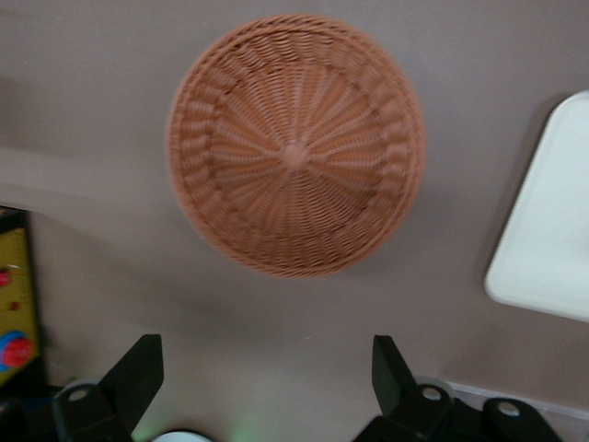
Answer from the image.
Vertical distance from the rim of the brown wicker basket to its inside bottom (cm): 4.7 cm
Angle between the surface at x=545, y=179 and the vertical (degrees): 89 degrees
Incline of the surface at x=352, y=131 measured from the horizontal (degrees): 1 degree
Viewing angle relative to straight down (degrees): 19 degrees
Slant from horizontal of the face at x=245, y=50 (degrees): 54 degrees
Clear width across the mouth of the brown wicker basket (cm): 27.5 cm
